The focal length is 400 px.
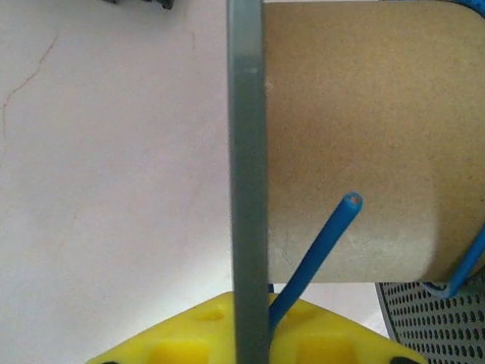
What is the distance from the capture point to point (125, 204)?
1.017 ft

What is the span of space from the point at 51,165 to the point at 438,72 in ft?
0.96

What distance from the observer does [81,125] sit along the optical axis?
0.31 metres

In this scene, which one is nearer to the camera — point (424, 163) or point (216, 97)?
point (424, 163)

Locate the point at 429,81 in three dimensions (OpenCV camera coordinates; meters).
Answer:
(0.043, -0.023, 0.091)

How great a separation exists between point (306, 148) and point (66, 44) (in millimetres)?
288

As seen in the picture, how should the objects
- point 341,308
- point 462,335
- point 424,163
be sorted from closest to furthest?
point 424,163 → point 462,335 → point 341,308

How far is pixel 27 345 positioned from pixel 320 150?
0.32 meters

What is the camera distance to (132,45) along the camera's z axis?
1.021ft

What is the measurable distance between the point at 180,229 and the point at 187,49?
140 millimetres

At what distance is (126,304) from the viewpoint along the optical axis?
309mm

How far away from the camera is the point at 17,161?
0.31 m

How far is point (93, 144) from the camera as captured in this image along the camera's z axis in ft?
1.02

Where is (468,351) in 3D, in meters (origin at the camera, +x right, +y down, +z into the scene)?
(0.062, 0.046, 0.110)

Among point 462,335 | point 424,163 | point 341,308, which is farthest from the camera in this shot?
point 341,308

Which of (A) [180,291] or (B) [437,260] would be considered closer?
(B) [437,260]

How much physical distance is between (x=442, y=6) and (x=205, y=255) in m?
0.24

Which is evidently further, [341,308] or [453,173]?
[341,308]

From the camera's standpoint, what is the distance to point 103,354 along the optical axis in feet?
0.23

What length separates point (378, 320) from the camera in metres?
0.30

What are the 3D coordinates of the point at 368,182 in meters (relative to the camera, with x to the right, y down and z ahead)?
(0.029, 0.000, 0.092)

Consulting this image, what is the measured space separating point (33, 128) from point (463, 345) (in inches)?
12.35

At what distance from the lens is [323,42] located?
9.5 centimetres
